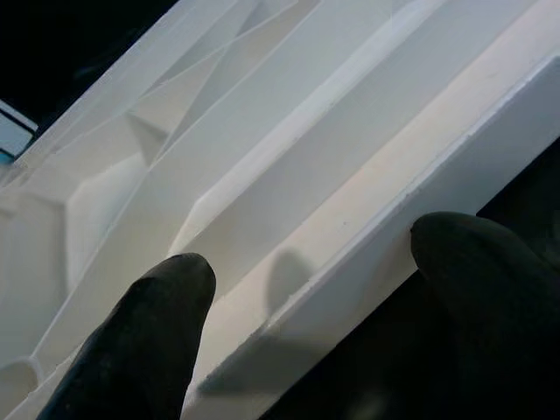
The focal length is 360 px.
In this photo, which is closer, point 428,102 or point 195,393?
point 195,393

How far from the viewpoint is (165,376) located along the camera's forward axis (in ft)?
0.223

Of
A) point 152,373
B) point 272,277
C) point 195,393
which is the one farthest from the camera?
point 272,277

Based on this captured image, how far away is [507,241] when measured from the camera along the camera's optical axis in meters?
0.073

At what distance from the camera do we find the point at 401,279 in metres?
0.108

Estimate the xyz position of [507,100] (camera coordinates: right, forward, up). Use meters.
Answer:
(0.061, 0.093, 0.028)

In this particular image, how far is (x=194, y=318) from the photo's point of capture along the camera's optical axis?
0.086m

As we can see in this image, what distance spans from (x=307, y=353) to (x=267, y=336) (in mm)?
17

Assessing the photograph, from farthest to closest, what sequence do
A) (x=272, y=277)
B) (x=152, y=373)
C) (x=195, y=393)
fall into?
(x=272, y=277), (x=195, y=393), (x=152, y=373)

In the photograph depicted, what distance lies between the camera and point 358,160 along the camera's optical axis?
14.8 centimetres

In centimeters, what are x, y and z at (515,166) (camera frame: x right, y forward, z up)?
(7.2, 10.6, 1.2)

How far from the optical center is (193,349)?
85 mm

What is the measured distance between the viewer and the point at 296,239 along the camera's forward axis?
142 mm

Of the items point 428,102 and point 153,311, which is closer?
point 153,311

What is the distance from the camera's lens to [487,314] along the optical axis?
6.7 cm

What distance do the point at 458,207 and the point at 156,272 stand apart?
87mm

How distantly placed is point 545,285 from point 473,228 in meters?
0.020

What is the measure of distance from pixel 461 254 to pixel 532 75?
0.053 metres

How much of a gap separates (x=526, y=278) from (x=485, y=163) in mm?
46

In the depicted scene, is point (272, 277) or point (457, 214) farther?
point (272, 277)

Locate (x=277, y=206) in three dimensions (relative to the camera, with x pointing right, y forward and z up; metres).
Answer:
(0.000, 0.150, -0.001)

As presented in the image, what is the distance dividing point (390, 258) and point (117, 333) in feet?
0.239

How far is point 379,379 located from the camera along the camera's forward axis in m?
0.110
